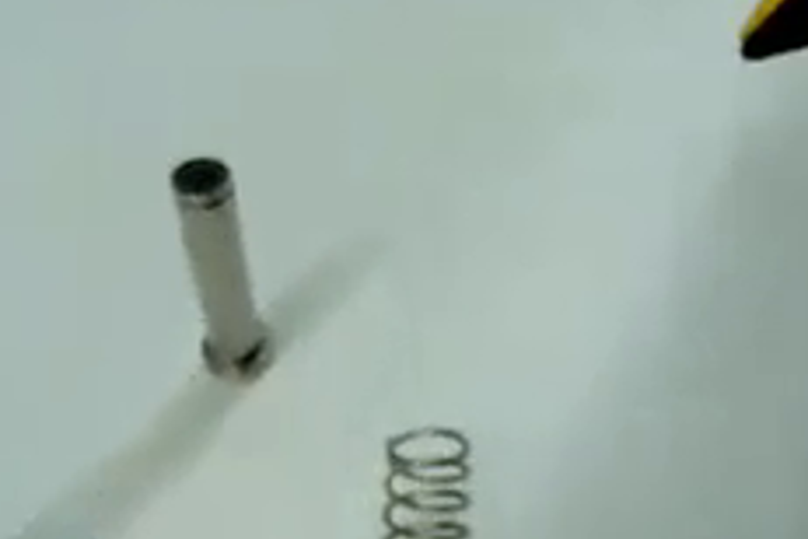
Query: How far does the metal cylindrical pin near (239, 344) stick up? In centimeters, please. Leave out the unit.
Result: 5.7
